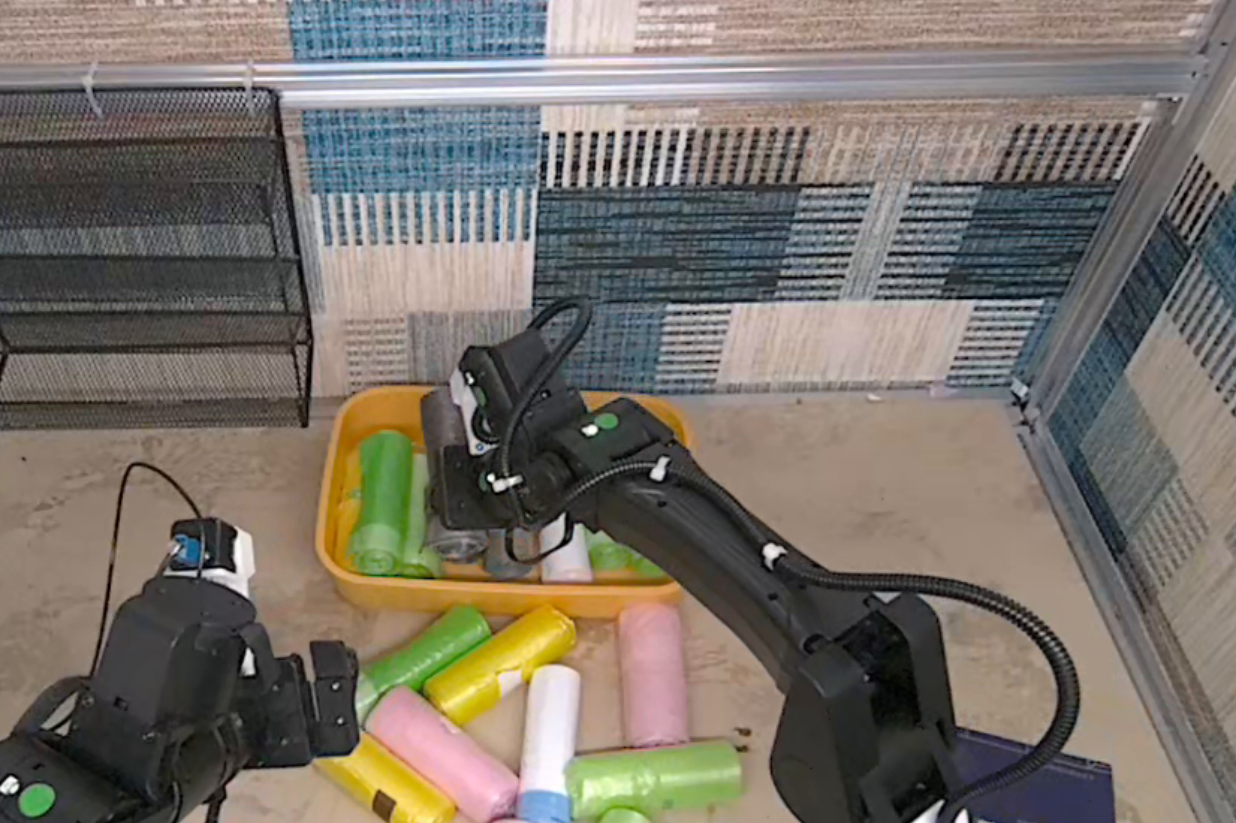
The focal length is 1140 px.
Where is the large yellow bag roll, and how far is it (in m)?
(346, 500), 1.094 m
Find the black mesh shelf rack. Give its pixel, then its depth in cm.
(90, 246), 111.3 cm
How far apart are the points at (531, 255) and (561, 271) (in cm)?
3.9
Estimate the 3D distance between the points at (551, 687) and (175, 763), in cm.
47.9
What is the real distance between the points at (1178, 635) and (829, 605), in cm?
62.2
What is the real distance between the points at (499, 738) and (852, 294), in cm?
60.0
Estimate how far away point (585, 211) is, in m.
1.097
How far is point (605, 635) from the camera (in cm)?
104.4
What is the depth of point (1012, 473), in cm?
118.9
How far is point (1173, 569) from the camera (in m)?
1.058
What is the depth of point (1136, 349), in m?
1.098
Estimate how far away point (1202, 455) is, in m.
1.011
